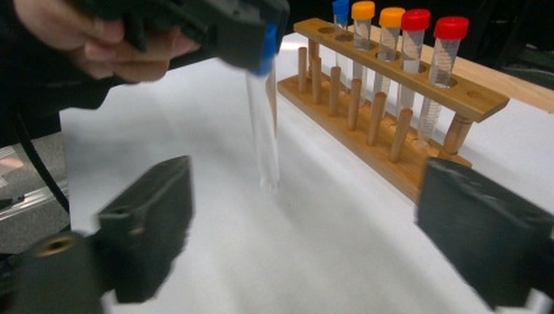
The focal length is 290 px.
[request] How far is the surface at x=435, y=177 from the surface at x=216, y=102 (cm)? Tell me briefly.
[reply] The straight-line distance between the surface at x=435, y=177 and the surface at x=216, y=102 is 34.5cm.
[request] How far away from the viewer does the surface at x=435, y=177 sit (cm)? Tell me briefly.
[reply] The surface at x=435, y=177 has a depth from the camera of 8.2cm.
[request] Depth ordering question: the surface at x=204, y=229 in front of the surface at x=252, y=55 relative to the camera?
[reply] nope
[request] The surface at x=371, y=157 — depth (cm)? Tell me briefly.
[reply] The distance from the camera to the surface at x=371, y=157 is 27.8cm.
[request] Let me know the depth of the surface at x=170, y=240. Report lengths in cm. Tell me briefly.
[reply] The z-distance from the camera to the surface at x=170, y=240 is 7.4cm.
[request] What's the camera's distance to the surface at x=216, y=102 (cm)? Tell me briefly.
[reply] The depth of the surface at x=216, y=102 is 39.1cm.
